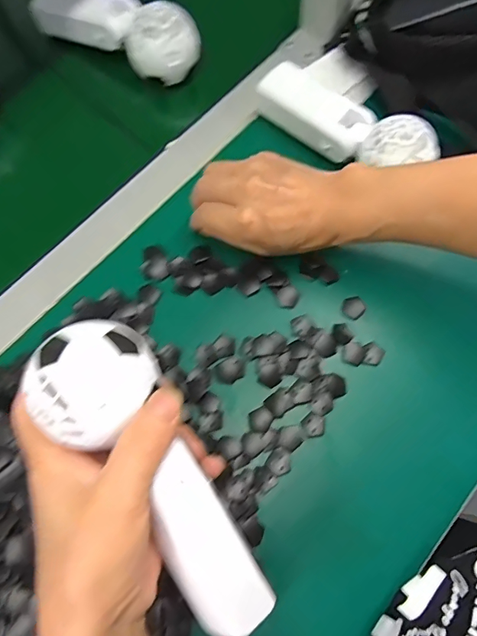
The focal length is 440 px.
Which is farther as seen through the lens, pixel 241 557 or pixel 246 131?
pixel 246 131

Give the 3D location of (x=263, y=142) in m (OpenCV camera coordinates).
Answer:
(0.025, -0.168, 0.455)

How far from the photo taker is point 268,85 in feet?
1.381

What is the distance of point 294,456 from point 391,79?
14.24 inches

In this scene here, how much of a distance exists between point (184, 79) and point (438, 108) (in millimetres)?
247

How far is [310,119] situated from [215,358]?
0.226 metres

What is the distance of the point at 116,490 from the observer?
7.37 inches

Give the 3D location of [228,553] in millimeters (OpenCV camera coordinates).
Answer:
(-5, 116, 207)

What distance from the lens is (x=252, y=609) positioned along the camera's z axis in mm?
201

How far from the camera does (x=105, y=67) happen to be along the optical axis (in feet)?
1.634

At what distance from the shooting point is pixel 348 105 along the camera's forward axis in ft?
1.320

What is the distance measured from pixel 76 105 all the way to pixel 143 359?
0.391m

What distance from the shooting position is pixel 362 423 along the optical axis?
0.330m

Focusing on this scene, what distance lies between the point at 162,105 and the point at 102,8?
94 mm

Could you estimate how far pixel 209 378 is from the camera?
348 millimetres

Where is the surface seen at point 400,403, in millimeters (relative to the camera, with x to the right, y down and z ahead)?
(127, 67, 336)

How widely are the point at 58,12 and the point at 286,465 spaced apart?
470 mm

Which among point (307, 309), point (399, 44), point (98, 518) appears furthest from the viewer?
point (399, 44)

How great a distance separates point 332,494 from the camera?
315 millimetres

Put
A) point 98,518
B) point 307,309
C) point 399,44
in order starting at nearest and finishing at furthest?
point 98,518
point 307,309
point 399,44

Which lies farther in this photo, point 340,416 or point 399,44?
point 399,44

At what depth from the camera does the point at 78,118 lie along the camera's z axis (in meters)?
0.510

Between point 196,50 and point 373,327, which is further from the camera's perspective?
point 196,50
